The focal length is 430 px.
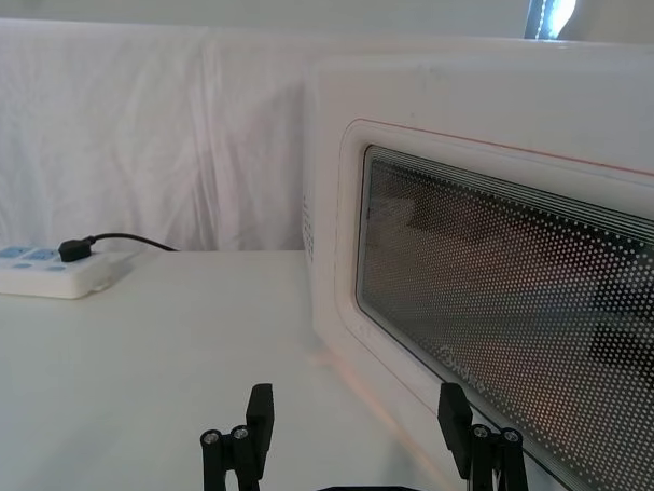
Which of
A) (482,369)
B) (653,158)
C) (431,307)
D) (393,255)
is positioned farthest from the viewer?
(393,255)

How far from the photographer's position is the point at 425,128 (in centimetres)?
22.7

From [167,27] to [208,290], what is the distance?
0.372 meters

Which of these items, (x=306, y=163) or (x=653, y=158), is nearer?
(x=653, y=158)

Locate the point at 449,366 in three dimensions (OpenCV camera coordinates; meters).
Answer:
(0.069, 0.068, 0.237)

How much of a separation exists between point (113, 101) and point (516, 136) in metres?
0.598

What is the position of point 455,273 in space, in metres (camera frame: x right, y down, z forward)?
(0.069, 0.015, 0.228)

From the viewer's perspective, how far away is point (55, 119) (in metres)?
0.612

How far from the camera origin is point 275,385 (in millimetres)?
350

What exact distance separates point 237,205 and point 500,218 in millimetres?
535

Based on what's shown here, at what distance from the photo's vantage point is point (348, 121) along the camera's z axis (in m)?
0.292

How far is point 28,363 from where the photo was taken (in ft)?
1.220

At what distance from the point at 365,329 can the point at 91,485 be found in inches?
7.84

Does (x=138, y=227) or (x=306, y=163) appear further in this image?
(x=138, y=227)

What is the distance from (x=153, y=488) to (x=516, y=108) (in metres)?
0.286

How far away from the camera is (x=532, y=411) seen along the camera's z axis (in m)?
0.190

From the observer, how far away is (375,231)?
292mm

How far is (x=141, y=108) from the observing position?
615 mm

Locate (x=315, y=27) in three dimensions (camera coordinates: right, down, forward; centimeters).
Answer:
(-2.2, -41.3, 81.0)

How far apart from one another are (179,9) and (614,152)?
826mm

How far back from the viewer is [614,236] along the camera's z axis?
0.499ft

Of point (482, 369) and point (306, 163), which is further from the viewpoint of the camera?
point (306, 163)

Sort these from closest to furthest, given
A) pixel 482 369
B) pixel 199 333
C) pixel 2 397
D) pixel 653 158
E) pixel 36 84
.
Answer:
pixel 653 158
pixel 482 369
pixel 2 397
pixel 199 333
pixel 36 84
